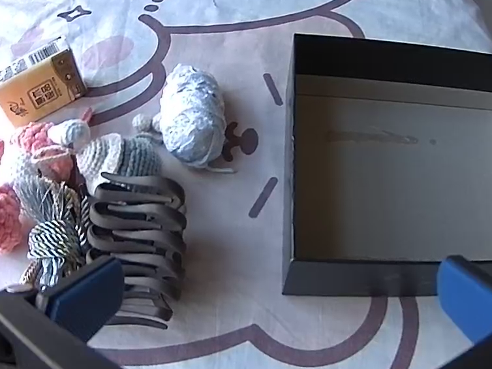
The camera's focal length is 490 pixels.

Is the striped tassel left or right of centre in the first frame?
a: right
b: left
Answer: b: left
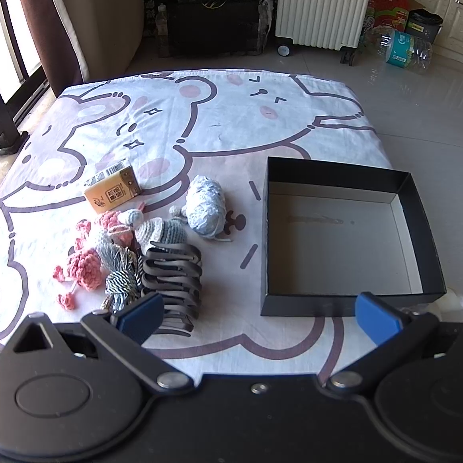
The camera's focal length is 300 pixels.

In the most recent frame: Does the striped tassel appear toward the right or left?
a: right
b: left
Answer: b: left
